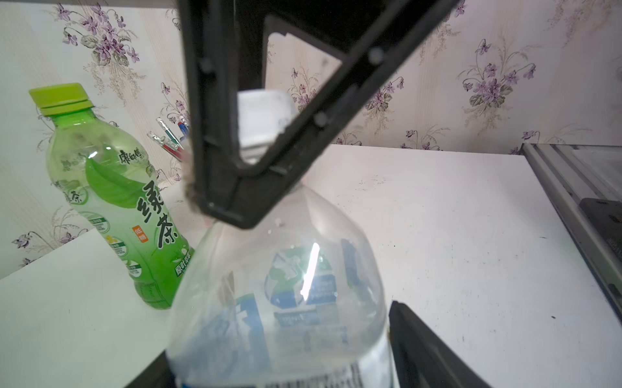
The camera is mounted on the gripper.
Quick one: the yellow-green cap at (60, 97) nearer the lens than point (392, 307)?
Nope
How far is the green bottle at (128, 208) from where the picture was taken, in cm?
19.2 cm.
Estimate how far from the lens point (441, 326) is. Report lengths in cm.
The camera is 20.0 cm from point (441, 326).
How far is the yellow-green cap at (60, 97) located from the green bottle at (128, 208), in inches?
Close to 3.5 in.
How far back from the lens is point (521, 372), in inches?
Around 6.6 in.
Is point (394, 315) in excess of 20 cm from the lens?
Nope
